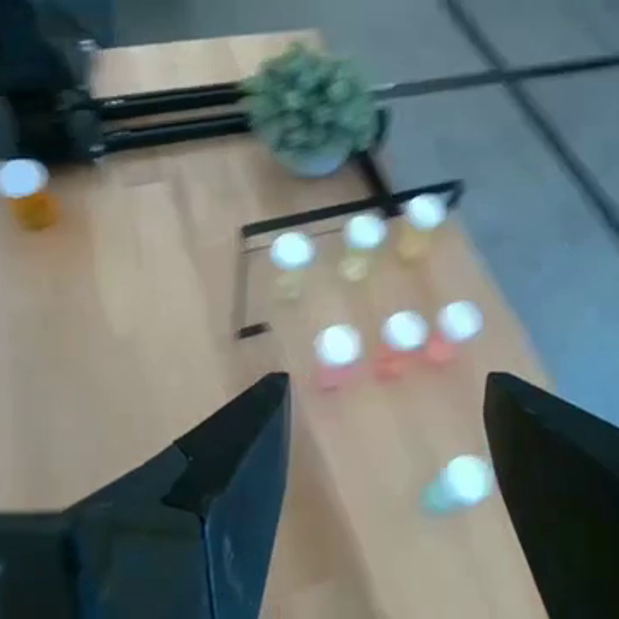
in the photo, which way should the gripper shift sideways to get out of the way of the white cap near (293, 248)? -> Right
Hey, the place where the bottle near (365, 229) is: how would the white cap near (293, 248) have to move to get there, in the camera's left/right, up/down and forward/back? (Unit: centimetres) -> Right by 5.3 cm, up by 1.6 cm and forward by 1.9 cm
